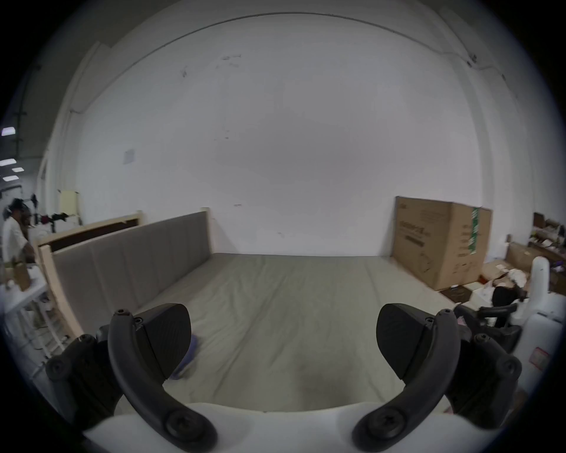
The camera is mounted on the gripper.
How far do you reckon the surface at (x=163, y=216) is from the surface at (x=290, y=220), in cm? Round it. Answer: They're about 119 cm apart.
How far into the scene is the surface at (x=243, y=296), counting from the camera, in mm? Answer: Estimated at 740 mm.
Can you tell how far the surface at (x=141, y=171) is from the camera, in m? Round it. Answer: The camera is 1.25 m from the surface at (x=141, y=171).
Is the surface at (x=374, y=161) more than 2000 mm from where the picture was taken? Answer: no
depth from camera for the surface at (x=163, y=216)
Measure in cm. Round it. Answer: 133 cm or so.
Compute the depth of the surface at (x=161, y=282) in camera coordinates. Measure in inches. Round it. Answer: About 28 in from the camera.
